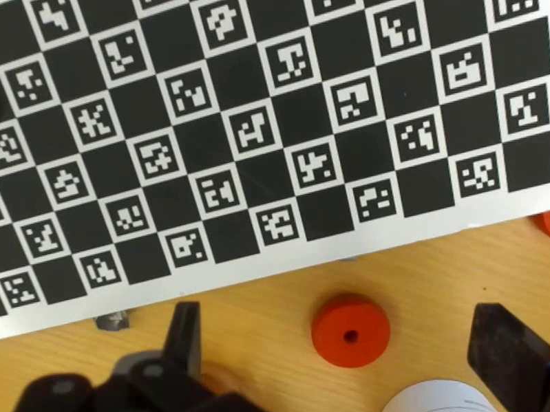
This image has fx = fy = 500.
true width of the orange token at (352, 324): 3.7 centimeters
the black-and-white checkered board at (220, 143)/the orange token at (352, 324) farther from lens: the orange token
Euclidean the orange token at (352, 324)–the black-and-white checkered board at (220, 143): 10.4 centimeters
